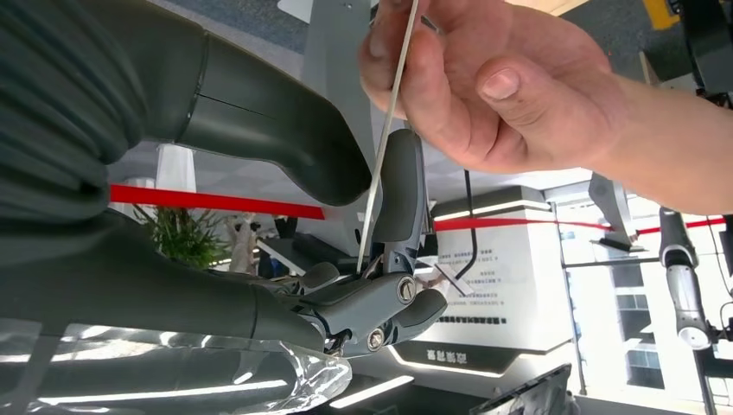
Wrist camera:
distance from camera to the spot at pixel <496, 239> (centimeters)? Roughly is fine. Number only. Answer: 534
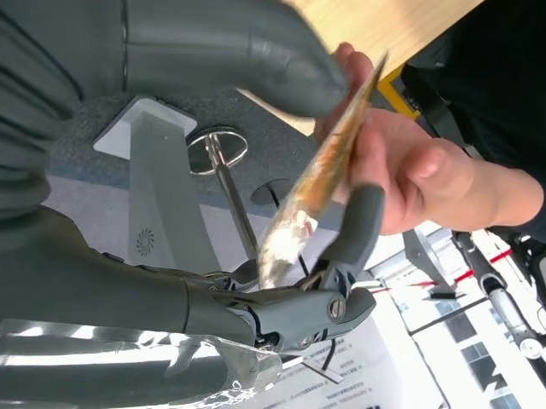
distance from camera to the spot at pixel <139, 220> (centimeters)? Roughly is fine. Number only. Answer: 131
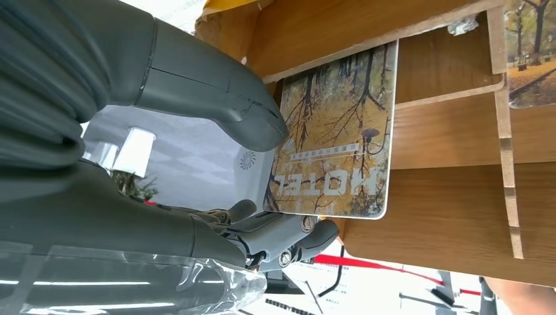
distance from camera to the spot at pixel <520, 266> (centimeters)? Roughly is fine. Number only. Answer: 14
